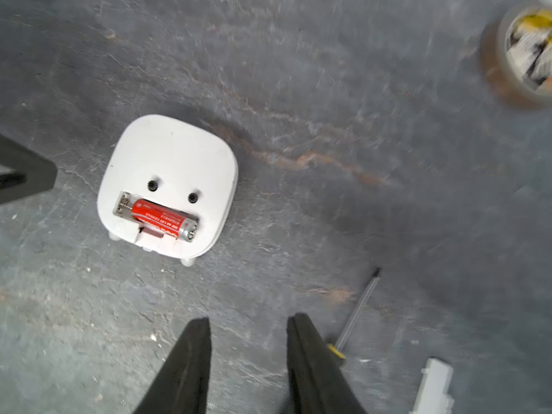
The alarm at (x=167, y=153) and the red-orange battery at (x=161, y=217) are 4 cm apart.
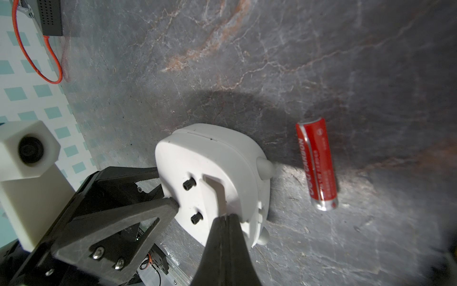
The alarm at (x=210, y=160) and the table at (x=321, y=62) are 8 cm apart.
